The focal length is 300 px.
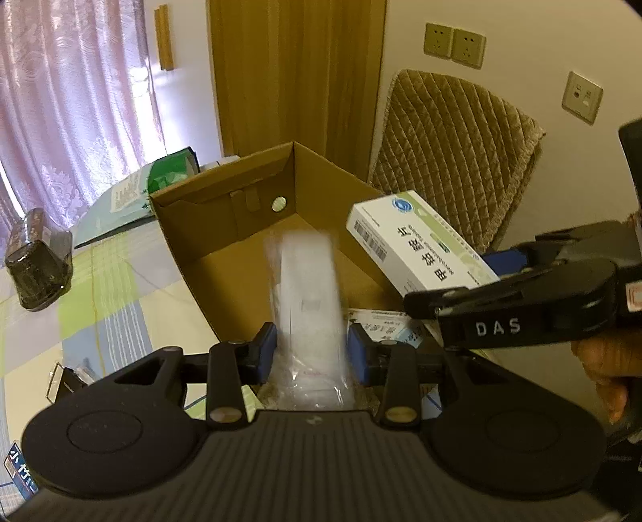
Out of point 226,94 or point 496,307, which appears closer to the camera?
point 496,307

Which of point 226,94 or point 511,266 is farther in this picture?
point 226,94

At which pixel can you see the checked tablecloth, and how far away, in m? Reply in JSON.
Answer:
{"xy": [100, 305], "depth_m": 0.345}

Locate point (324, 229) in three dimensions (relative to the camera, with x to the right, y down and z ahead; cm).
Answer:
(1.4, -4.0, 43.6)

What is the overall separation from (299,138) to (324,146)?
0.10 meters

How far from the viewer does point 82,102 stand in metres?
0.85

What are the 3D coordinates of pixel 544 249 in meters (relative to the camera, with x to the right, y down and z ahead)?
(0.153, -0.004, 0.156)

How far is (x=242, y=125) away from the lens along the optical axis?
1.991 ft

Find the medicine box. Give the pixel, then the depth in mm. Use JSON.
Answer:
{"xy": [417, 245], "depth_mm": 205}

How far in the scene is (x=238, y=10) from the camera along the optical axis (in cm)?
42.4

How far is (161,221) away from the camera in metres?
0.33

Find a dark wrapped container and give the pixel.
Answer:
(38, 265)

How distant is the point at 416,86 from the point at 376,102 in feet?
0.66

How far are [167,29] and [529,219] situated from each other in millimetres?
1103

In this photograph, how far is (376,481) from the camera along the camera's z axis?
0.04 meters

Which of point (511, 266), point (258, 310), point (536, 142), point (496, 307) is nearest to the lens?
point (496, 307)

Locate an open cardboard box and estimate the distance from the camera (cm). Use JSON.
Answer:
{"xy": [225, 209], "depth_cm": 38.7}

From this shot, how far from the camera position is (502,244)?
2.256 ft

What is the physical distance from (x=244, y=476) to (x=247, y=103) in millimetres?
669

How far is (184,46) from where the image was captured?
1.850ft

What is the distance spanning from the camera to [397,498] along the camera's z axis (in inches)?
1.45
